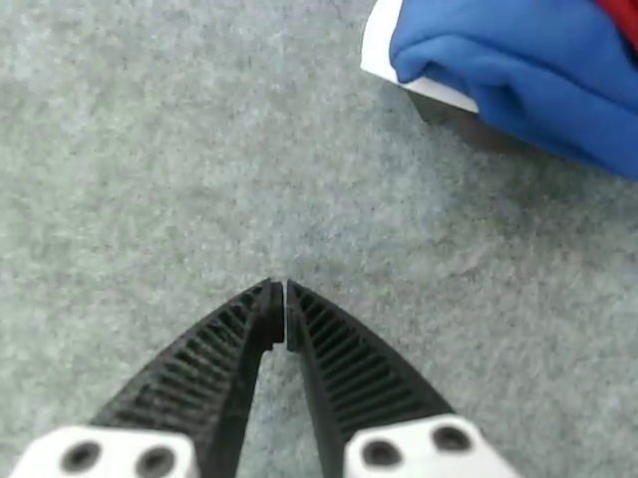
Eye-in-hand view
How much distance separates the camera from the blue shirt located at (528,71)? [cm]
8.8 centimetres

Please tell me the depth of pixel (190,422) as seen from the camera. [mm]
83 millimetres

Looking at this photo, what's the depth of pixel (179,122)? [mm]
136 millimetres

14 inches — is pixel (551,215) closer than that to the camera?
Yes

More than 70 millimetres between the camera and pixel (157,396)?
Yes

